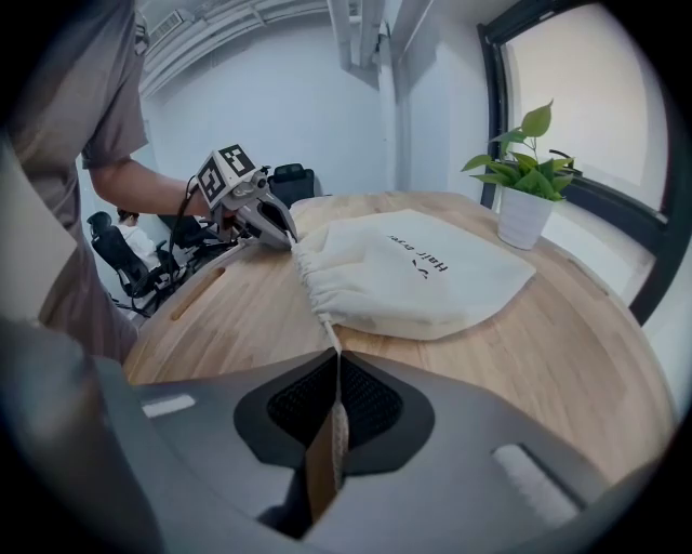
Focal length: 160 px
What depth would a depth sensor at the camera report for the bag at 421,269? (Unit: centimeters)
15.8 cm
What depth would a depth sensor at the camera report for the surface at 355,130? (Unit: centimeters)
140.3 cm
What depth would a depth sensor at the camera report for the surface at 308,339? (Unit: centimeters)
13.3 cm
